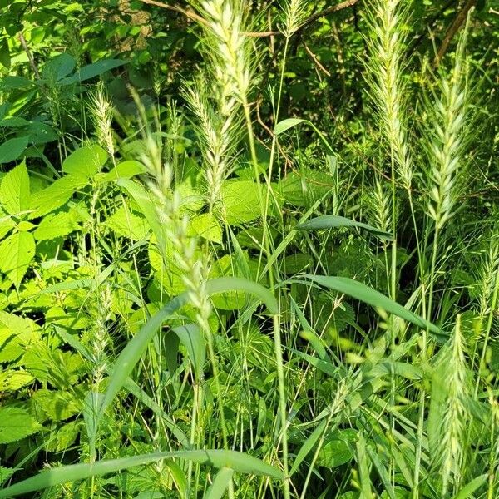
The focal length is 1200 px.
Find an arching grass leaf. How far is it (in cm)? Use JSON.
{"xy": [339, 223], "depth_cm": 85.8}
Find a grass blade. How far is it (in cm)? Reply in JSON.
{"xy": [158, 320], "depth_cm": 72.0}
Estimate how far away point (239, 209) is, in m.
1.259
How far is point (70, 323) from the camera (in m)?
1.265
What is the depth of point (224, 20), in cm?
71.1
